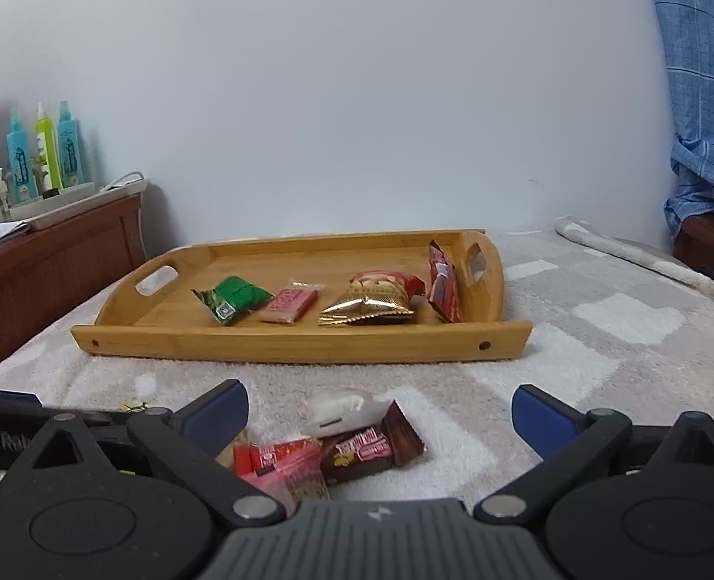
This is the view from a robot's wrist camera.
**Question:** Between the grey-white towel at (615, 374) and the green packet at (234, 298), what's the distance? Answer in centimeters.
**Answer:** 30 cm

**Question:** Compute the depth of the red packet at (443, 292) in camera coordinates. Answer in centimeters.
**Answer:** 31 cm

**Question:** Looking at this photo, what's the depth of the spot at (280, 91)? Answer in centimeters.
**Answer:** 66 cm

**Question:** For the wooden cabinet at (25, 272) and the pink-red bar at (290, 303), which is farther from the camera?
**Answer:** The wooden cabinet

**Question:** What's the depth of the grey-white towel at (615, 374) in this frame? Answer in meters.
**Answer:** 0.24 m

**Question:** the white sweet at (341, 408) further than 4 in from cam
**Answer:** Yes

